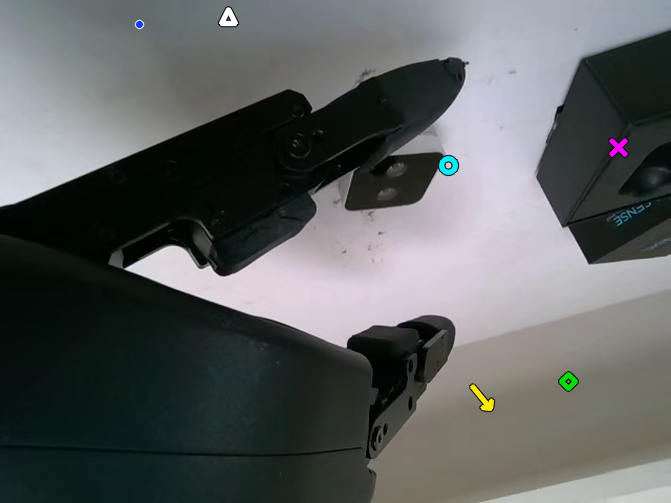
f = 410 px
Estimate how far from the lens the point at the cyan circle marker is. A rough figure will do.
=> ~0.22 m
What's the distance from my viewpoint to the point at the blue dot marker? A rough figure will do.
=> ~0.12 m
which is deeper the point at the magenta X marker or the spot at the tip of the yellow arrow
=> the spot at the tip of the yellow arrow
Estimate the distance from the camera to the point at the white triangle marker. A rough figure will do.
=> ~0.12 m
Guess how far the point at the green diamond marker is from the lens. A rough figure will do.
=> ~0.82 m
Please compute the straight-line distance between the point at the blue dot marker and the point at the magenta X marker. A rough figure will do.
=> ~0.17 m
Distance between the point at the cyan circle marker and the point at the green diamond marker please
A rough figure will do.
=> ~0.79 m
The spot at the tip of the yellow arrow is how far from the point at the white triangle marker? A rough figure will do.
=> ~0.87 m
